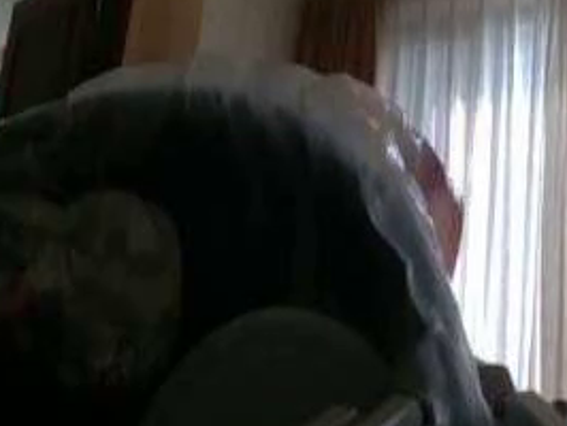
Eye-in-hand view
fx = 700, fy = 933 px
Depth reading at the spot at pixel x=461, y=94? In meters, please.
=> 3.7 metres
Less than 5 metres from the camera: is that where the spot at pixel x=15, y=92 is?
=> yes
What depth would a depth sensor at the camera report for the spot at pixel x=544, y=343? In meters, please.
=> 3.1 metres
How far does the spot at pixel x=455, y=5 lie from the point of view of this shot? In meters, please.
=> 3.8 metres
Let me check the distance from the spot at pixel x=455, y=5 to the spot at pixel x=504, y=96. In meters, please.
=> 0.5 metres
